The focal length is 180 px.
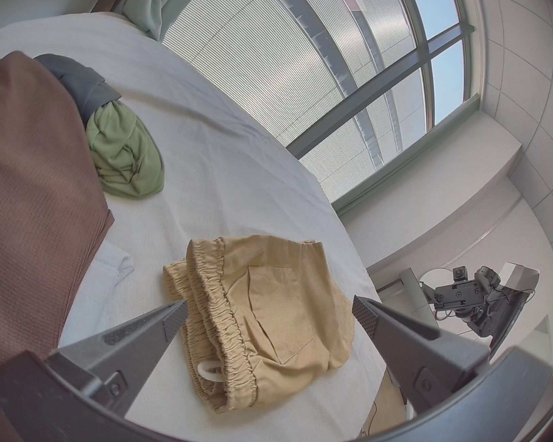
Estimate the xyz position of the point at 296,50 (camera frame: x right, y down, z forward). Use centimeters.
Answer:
(14.2, -108.3, 83.9)

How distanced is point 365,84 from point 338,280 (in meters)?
1.591

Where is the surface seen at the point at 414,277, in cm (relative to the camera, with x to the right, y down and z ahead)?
(174.1, 73.1, 185.9)

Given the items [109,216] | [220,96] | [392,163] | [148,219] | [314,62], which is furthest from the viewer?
[392,163]

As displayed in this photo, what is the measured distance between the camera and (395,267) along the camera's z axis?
224.0 centimetres

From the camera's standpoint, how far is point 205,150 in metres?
0.340

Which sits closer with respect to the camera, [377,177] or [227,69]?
[227,69]

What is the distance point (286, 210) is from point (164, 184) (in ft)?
1.153

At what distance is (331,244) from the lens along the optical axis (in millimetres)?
709

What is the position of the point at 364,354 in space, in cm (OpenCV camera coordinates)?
(25.7, 38.3, 40.7)

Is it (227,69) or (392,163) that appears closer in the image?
(227,69)

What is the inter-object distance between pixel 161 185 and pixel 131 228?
0.075m

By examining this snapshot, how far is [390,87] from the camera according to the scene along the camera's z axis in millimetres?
1087

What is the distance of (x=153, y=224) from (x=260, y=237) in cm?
12.8

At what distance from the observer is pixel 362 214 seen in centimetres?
206.4

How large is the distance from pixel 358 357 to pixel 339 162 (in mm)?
1725

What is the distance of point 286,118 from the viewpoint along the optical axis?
125.7cm

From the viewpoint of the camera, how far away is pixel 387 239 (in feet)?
6.053

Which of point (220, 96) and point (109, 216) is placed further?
point (220, 96)

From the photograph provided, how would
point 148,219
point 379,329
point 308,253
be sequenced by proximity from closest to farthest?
point 379,329
point 148,219
point 308,253

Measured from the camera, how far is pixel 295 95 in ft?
3.659

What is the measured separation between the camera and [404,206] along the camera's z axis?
1786mm

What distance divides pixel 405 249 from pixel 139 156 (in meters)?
2.478
